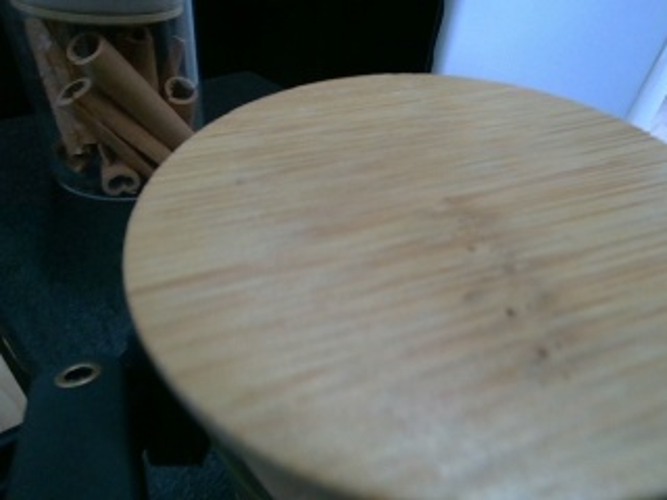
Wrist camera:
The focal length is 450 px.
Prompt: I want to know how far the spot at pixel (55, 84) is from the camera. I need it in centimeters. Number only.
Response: 17.2

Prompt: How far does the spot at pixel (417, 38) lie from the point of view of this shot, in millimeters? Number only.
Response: 1460

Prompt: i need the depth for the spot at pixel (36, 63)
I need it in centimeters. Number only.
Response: 16.9

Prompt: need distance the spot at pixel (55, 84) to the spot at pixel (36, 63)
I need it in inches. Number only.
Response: 0.3

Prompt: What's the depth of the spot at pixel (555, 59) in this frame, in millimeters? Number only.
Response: 1439

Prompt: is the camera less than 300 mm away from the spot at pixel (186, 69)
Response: Yes

